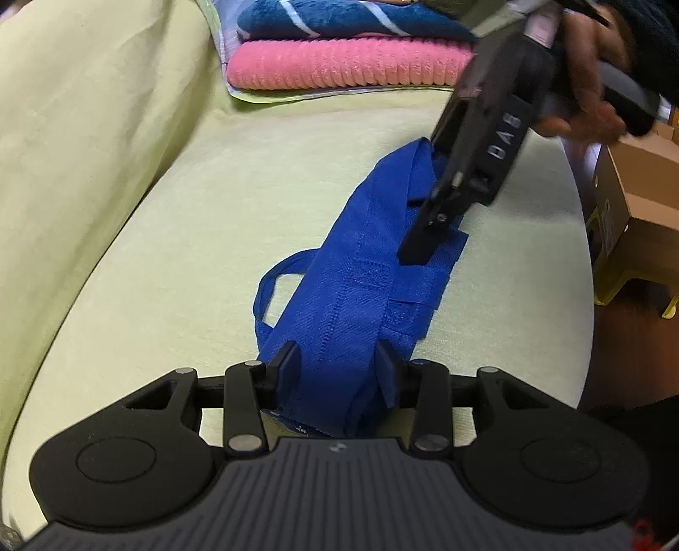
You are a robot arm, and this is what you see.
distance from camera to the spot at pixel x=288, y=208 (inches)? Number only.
10.8

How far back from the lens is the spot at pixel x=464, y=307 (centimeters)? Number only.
18.5

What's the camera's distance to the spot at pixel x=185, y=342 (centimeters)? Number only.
21.4

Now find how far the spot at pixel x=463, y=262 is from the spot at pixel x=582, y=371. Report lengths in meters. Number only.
0.111

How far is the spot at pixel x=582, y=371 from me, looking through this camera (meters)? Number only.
0.149

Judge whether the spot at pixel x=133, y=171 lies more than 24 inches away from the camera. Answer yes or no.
No

